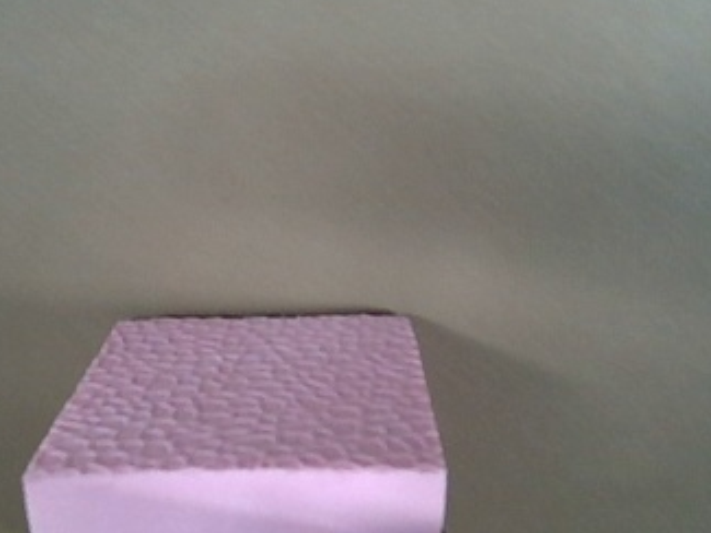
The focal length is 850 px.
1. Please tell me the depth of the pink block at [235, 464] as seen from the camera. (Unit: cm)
Close to 11.8cm.
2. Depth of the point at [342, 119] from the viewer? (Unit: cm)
Somewhere near 16.5cm.
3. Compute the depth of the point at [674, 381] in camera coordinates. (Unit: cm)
Around 18.4cm.
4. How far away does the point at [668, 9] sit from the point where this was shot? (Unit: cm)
Around 16.1cm.
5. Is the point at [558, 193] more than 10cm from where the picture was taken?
yes
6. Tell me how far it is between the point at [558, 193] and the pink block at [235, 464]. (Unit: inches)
roughly 3.5in
